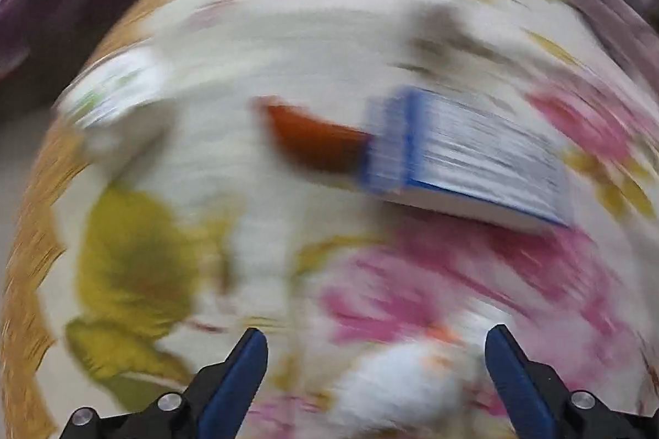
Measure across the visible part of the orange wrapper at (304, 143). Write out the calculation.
Physical size ≈ 2.6 cm
Opposite edges: (297, 164), (314, 117)
Size in the image = sqrt((314 - 297)^2 + (164 - 117)^2) = 50 px
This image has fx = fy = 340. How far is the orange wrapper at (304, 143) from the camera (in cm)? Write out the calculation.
Depth = focal length * physical size / size in the image = 340 * 2.6 / 50 = 17.7 cm
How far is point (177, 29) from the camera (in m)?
0.198
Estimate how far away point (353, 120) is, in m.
0.183
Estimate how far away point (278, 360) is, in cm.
14.9
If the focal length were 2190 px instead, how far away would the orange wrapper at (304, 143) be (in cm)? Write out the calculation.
Depth = focal length * physical size / size in the image = 2190 * 2.6 / 50 = 113.9 cm
